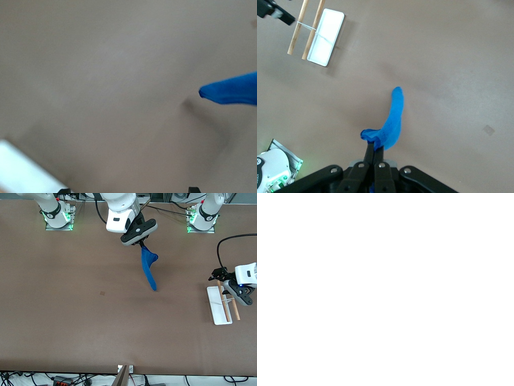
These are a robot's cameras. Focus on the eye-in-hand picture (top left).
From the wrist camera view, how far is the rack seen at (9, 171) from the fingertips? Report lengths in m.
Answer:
0.325 m
